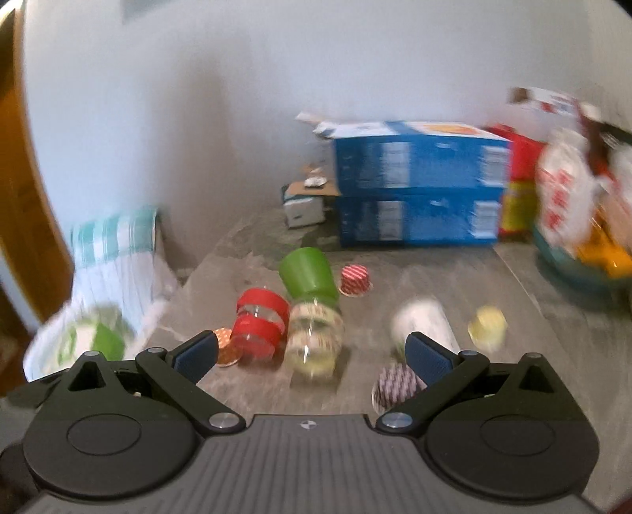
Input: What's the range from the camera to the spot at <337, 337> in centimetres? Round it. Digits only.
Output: 31
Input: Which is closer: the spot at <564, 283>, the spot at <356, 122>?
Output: spot at <564, 283>
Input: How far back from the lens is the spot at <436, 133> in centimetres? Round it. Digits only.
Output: 44
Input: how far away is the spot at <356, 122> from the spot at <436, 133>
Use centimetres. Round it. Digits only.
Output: 27
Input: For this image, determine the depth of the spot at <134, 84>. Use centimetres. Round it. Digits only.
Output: 63
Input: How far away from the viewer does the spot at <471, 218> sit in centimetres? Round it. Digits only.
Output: 48
